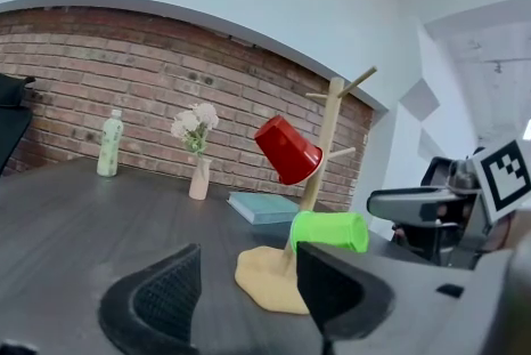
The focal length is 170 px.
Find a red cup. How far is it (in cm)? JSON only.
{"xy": [292, 155], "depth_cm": 20.6}
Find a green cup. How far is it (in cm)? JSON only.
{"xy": [342, 230], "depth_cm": 16.3}
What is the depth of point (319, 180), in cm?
24.0
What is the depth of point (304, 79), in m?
0.849
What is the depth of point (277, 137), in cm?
20.2
